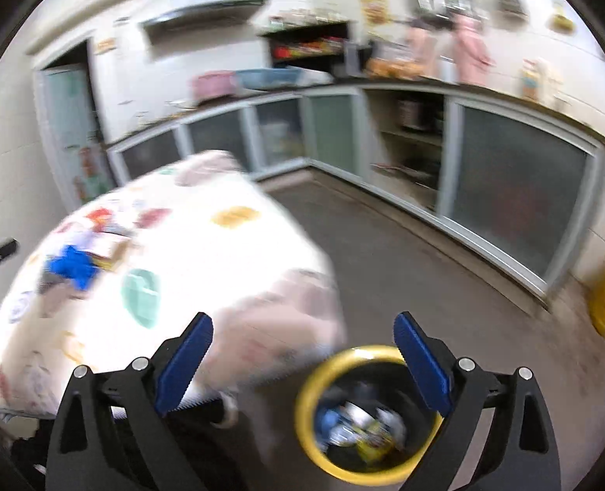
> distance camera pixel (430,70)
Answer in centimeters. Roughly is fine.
85 centimeters.
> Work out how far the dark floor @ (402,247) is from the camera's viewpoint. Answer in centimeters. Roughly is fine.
107 centimeters.
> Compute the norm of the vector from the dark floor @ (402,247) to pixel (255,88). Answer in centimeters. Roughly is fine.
145 centimeters.
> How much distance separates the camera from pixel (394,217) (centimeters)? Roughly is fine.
123 centimeters.
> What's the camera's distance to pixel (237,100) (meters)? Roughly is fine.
1.32 meters.
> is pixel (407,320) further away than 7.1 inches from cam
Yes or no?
No.
